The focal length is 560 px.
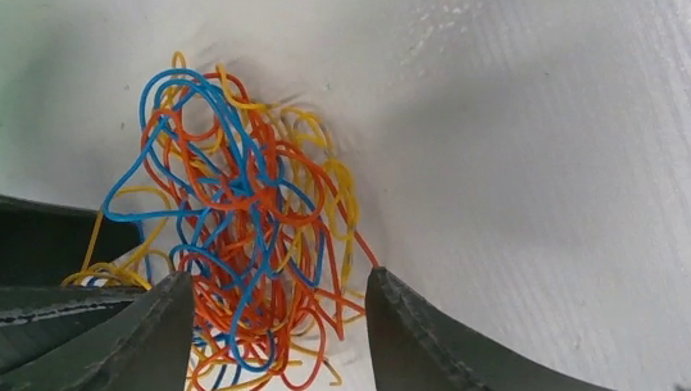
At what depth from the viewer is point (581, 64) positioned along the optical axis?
16.8 centimetres

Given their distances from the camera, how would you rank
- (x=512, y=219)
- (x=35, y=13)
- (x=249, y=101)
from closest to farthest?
(x=512, y=219) < (x=249, y=101) < (x=35, y=13)

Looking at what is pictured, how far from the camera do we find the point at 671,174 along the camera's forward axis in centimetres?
16.7

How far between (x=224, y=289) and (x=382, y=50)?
0.107 meters

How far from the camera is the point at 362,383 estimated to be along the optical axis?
224 millimetres

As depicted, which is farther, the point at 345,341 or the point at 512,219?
the point at 345,341

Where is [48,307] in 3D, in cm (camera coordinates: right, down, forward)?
(-9.2, 3.4, 15.8)

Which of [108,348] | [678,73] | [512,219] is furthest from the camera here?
[512,219]

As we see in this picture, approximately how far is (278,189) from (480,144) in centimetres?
7.2

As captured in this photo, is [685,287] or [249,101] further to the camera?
[249,101]

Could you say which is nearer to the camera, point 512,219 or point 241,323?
point 512,219

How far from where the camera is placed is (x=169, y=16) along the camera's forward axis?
21.2 cm

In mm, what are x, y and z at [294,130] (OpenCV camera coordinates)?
(-20, -25, 205)

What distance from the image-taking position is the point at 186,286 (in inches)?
5.06

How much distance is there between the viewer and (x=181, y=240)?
23.6 centimetres

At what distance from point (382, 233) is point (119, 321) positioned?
12.0cm

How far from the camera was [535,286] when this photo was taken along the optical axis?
0.621 feet

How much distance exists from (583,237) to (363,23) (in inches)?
3.87

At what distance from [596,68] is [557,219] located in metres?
0.047

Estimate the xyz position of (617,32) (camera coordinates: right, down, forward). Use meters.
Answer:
(0.074, -0.045, 0.163)

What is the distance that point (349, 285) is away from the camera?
0.701 feet

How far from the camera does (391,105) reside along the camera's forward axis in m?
0.191

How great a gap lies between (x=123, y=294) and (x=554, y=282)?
145mm
